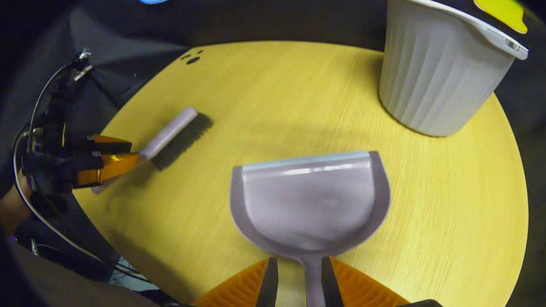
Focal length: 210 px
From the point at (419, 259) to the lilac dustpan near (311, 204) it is 17.2 cm.
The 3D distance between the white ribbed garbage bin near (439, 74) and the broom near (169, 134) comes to 41.2 cm.
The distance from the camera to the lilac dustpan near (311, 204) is 24.9 cm.
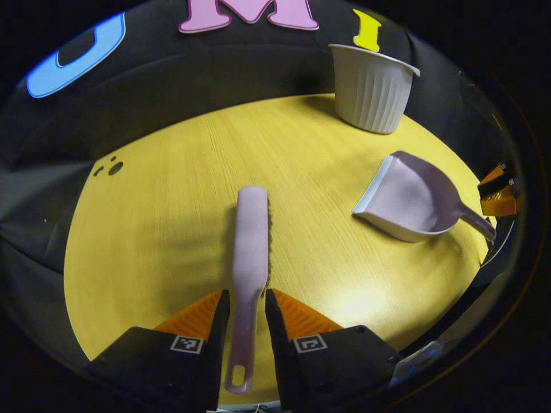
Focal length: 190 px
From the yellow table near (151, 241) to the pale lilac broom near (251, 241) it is 15.9 cm.
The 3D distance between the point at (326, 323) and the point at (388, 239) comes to 18.9 cm.
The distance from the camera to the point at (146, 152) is 33.3 cm.
